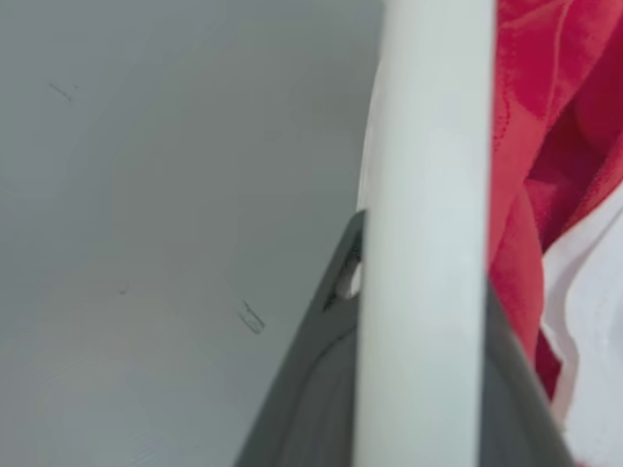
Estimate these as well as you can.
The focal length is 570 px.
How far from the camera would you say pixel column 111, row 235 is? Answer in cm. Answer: 20.4 centimeters
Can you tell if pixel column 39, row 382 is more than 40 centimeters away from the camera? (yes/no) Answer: no
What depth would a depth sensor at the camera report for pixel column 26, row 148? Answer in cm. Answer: 20.0 centimeters
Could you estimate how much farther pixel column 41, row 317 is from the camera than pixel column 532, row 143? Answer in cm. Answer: 9.0 centimeters
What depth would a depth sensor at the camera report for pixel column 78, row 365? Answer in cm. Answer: 20.3 centimeters
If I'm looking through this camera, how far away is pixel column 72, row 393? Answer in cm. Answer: 20.3 centimeters
